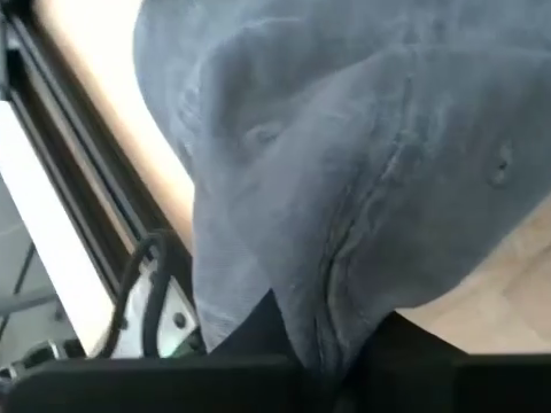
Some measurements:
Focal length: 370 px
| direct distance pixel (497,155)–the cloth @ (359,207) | 1.8 in. |
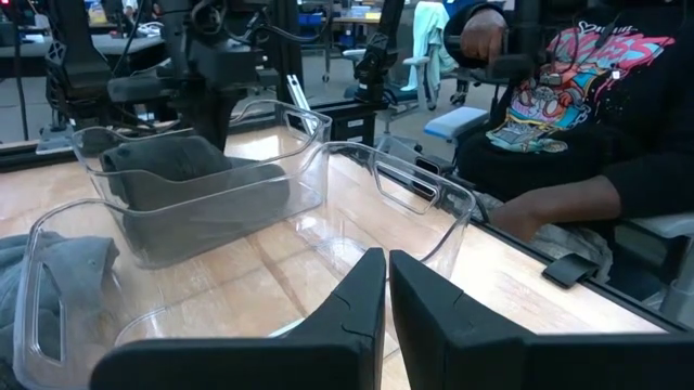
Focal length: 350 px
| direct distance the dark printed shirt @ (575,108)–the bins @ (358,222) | 19.4 in. |
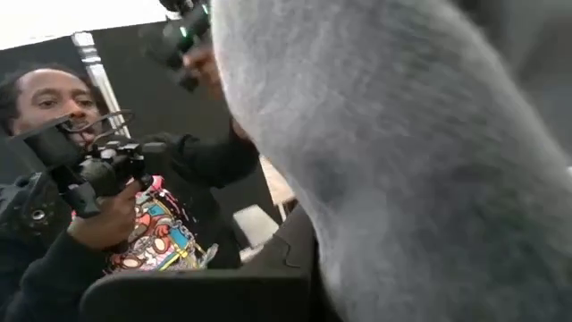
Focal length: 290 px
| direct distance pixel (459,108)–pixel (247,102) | 1.8 in. |
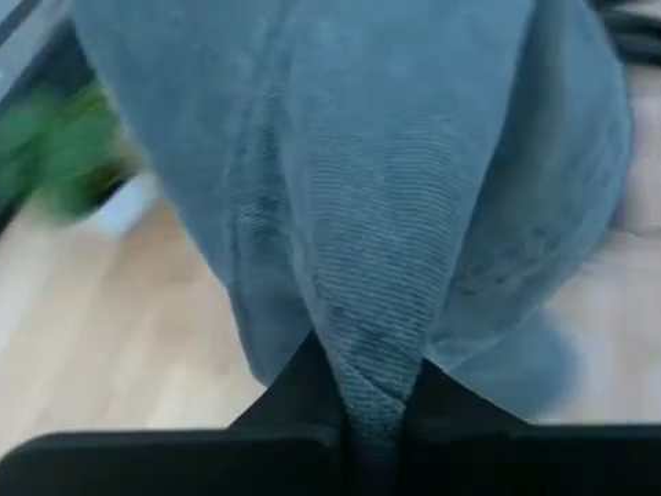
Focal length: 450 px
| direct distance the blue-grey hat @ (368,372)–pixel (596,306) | 17.9 in. |
